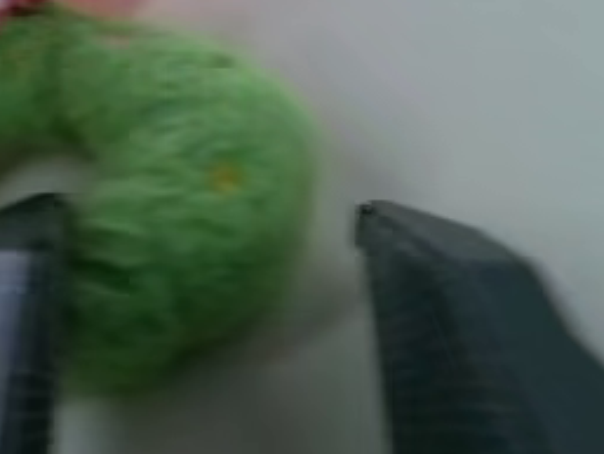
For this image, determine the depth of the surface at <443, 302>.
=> Around 8.0 cm.
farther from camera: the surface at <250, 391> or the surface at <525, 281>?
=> The surface at <250, 391> lies farther out.
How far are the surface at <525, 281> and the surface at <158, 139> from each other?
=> ~4.0 cm
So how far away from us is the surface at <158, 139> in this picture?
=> The camera is 9.8 cm from the surface at <158, 139>.
